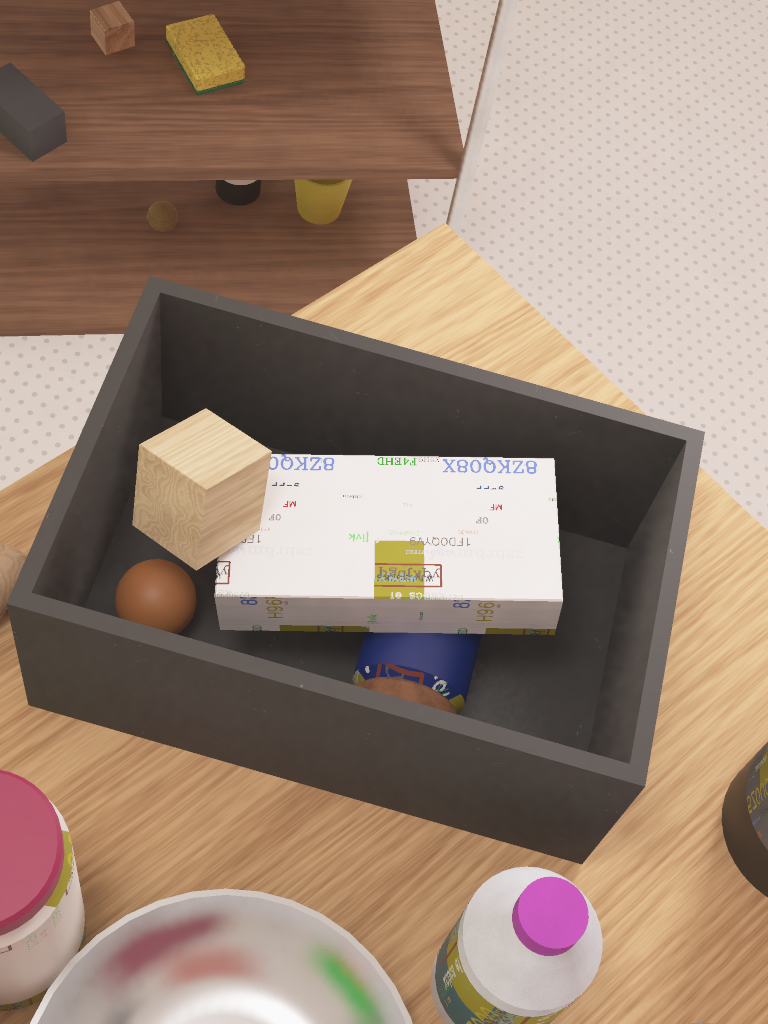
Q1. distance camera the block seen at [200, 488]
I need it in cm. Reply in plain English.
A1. By my estimate, the block seen at [200, 488] is 68.2 centimeters from the camera.

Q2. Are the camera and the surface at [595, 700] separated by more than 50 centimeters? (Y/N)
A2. Y

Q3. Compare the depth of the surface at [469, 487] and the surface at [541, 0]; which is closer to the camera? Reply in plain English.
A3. The nearer to the camera, of the surface at [469, 487] and the surface at [541, 0], is the surface at [469, 487].

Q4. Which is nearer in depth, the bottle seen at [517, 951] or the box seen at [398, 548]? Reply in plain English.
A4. When the bottle seen at [517, 951] and the box seen at [398, 548] are compared by distance to the camera, the closer is the bottle.

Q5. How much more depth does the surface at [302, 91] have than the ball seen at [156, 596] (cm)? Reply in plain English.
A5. Depth-wise, the surface at [302, 91] exceeds the ball seen at [156, 596] by 94.4 centimeters.

